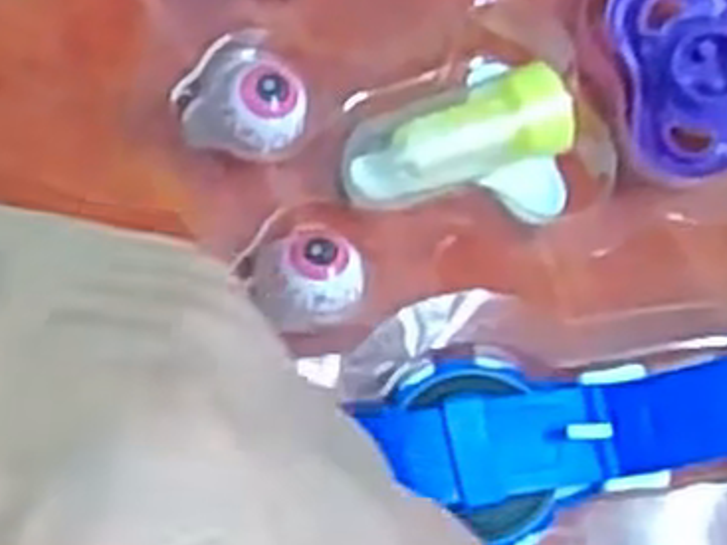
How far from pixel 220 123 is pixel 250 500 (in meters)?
0.126

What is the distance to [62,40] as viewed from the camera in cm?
32.4

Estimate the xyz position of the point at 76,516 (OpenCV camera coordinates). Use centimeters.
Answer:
(-3.4, 2.9, 18.2)

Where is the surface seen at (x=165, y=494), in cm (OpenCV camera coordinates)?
(-2.4, 2.7, 18.6)

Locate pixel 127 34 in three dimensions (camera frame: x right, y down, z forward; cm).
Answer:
(-5.0, -5.0, 32.4)

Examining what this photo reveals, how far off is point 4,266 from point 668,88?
0.169 m

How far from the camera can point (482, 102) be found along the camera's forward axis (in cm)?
31.3

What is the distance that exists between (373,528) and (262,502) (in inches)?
0.70

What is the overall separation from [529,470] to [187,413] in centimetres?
11.0

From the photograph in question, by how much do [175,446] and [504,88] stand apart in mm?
146

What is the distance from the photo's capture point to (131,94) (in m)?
0.322

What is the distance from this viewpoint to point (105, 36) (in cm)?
32.4

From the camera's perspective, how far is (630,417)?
0.954ft

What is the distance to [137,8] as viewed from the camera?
32.6 centimetres

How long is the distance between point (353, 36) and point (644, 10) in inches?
2.39

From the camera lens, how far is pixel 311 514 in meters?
0.197

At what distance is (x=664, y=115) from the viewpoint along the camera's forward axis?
32.6cm

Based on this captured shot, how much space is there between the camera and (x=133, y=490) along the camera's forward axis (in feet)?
0.606
